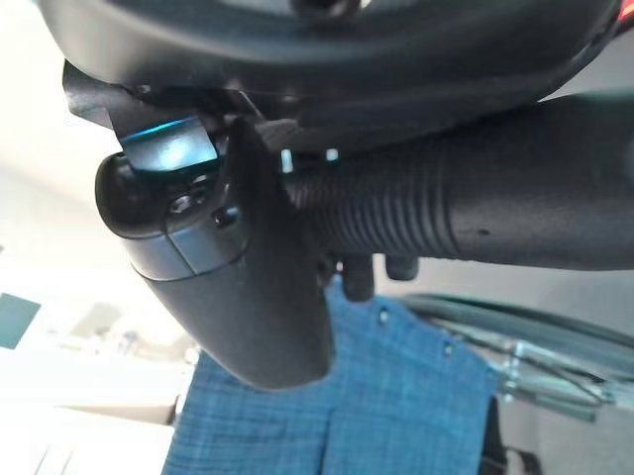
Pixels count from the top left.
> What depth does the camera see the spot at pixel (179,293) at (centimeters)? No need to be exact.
6 cm.
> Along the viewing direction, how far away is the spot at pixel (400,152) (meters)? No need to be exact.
0.06 m.
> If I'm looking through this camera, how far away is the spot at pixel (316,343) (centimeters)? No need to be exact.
8 cm.
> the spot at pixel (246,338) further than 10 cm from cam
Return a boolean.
False
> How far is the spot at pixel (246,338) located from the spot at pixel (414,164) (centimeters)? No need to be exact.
5 cm.
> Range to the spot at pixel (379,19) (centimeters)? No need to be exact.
4 cm.
